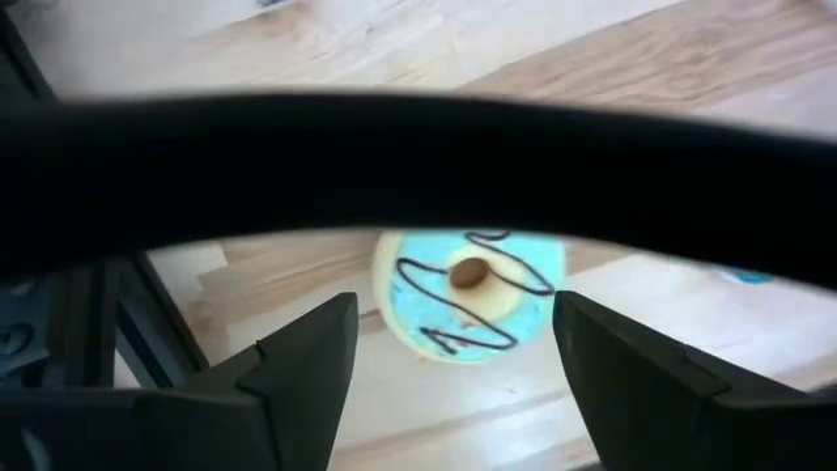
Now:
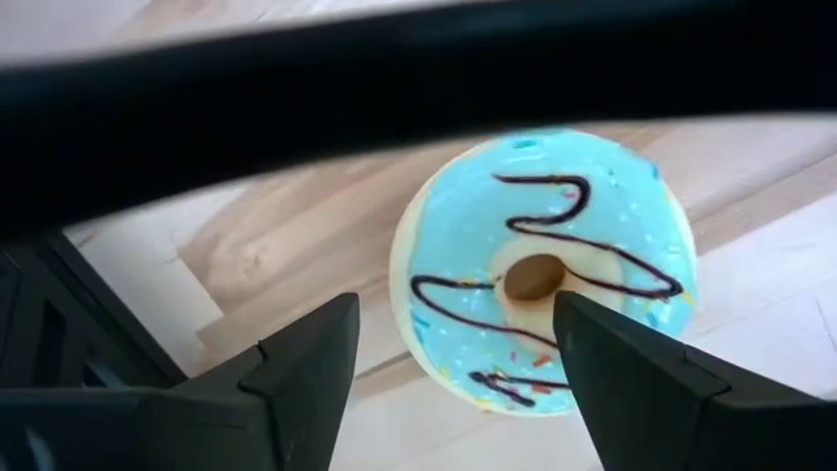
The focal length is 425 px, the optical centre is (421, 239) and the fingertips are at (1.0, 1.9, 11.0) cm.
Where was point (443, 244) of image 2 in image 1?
[422, 241]
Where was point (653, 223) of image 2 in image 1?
[547, 250]
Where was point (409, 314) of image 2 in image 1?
[389, 282]
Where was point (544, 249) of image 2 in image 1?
[482, 255]
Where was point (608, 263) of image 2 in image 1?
[517, 270]
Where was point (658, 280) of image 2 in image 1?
[542, 285]
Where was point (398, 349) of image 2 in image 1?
[372, 306]
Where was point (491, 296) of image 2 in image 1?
[444, 279]
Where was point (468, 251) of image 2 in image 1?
[437, 248]
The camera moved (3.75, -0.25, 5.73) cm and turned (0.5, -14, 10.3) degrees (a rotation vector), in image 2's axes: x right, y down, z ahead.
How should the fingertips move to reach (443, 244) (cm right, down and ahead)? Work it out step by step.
Match in image 1: (422, 241)
Lens distortion: small
Corrected for the turn = (422, 241) rotated by (-0.5, 14, -10.3) degrees = (528, 235)
Parallax in x = 528 - 443 = 85 px
Pixels from centre = 528 - 421 = 107 px
Depth = (focal length · move right - pixels from centre · move ahead) / parallax = (425 · 3.75 - 107 · 5.73) / 85 = (1593.75 - 613.11) / 85 = 980.64 / 85 = 11.5 cm
Right of the camera = (x - centre x) · depth / focal length = (443 - 421) · 11.5 / 425 = 0.6 cm
Down from the camera = (y - centre y) · depth / focal length = (244 - 239) · 11.5 / 425 = 0.1 cm
Offset = (right, down, depth) - fingertips = (0.6, 0.1, 11.5) - (1.0, 1.9, 11.0) = (-0.4, -1.8, 0.5) cm
Is that point where the fingertips would close? maybe
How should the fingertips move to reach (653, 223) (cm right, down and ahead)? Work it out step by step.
Match in image 1: (547, 250)
Lens distortion: small, but the parallax is too slight for a reliable depth
Depth ≈ 10.2 cm
Right of the camera = (x - centre x) · depth / focal length = (653 - 421) · 10.2 / 425 = 5.6 cm
Down from the camera = (y - centre y) · depth / focal length = (223 - 239) · 10.2 / 425 = -0.4 cm
Offset = (right, down, depth) - fingertips = (5.6, -0.4, 10.2) - (1.0, 1.9, 11.0) = (4.6, -2.3, -0.8) cm
Is that point where the fingertips would close? no
